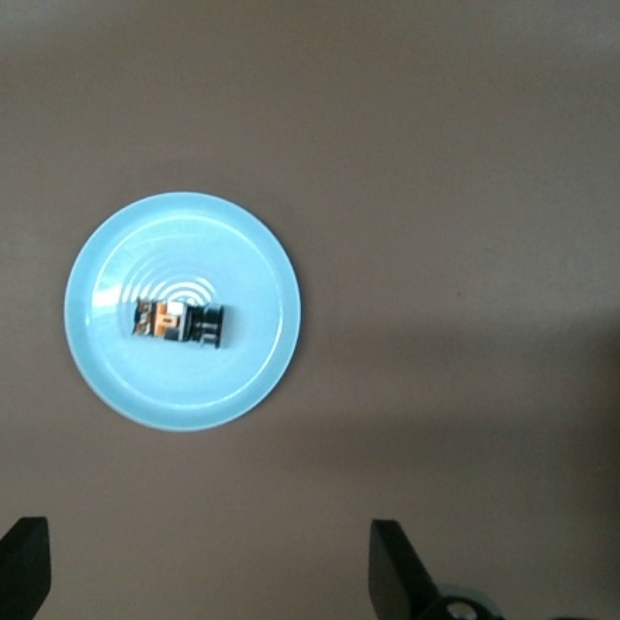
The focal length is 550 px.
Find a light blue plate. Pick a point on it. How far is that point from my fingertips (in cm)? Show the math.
Where the fingertips would meet: at (209, 549), depth ≈ 16.4 cm
Light blue plate: at (183, 399), depth ≈ 44.2 cm
Ahead = object depth - fingertip depth = 44.2 - 16.4 = 27.8 cm
Right of the fingertips ≈ -3.8 cm
Down from the fingertips ≈ -1.7 cm
Straight-line distance = √(ahead² + right² + down²) = √(27.8² + (-3.8)² + (-1.7)²) = 28.1 cm
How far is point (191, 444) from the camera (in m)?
0.449
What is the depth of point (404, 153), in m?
0.427
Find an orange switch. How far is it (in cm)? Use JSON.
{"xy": [179, 325], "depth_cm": 40.7}
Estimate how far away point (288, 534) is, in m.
0.448
